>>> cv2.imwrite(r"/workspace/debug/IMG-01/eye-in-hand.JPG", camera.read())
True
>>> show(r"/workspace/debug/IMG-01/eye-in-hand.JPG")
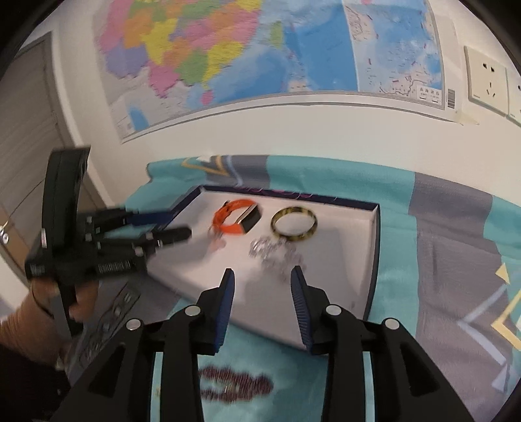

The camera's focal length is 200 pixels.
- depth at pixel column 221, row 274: 22.6 cm
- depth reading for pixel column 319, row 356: 13.6 cm
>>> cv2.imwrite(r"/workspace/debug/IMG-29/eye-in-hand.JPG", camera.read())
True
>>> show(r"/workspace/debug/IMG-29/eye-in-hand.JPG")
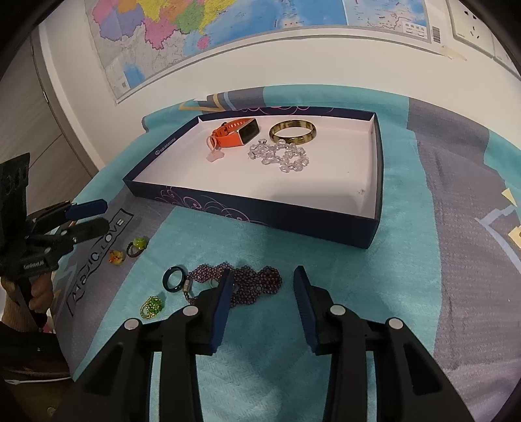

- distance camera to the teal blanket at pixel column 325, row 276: 12.1 cm
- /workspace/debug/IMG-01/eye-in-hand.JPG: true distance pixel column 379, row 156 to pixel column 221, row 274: 28.3 cm
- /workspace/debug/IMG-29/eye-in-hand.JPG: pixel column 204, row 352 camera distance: 6.3 cm
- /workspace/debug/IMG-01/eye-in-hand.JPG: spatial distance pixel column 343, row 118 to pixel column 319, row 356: 30.1 cm
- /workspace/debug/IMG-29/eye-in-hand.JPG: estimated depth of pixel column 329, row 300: 8.6 cm
